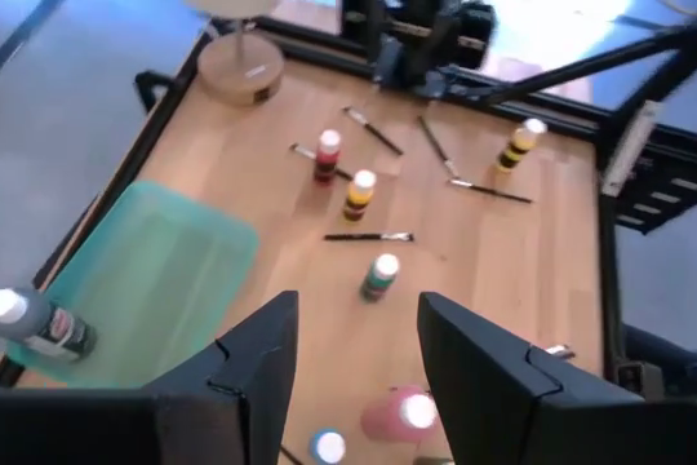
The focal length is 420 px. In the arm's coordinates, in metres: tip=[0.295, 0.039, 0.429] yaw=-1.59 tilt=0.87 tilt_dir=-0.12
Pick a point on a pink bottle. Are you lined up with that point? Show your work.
Pink bottle: pixel (399, 419)
Where the gripper would land if lowered vertically: (288, 436)
Offset right in the image ≈ 0.094 m
Offset up in the image ≈ 0.005 m
Image right, in the arm's axes = (cos(yaw), sin(yaw)) = (cos(-1.59), sin(-1.59)) = (-0.019, -1.000)
Image up, in the arm's axes = (-sin(yaw), cos(yaw)) = (1.000, -0.019)
Move = offset right × image right + offset up × image up = 0.094 × (-0.019, -1.000) + 0.005 × (1.000, -0.019) = (0.003, -0.094) m
Goal = tip + move = (0.295, 0.039) + (0.003, -0.094) = (0.298, -0.055) m
Length of the move = √(0.003² + (-0.094)²) = 0.094 m
Lined up (within 0.02 m)? 0.094 ≥ 0.02, so no
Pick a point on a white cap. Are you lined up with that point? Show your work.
White cap: pixel (3, 305)
Where the gripper would land if lowered vertically: (288, 436)
Offset right in the image ≈ -0.267 m
Offset up in the image ≈ 0.094 m
Image right, in the arm's axes = (cos(yaw), sin(yaw)) = (cos(-1.59), sin(-1.59)) = (-0.019, -1.000)
Image up, in the arm's axes = (-sin(yaw), cos(yaw)) = (1.000, -0.019)
Move = offset right × image right + offset up × image up = -0.267 × (-0.019, -1.000) + 0.094 × (1.000, -0.019) = (0.099, 0.265) m
Goal = tip + move = (0.295, 0.039) + (0.099, 0.265) = (0.394, 0.304) m
Length of the move = √(0.099² + 0.265²) = 0.283 m
Lined up (within 0.02 m)? 0.283 ≥ 0.02, so no
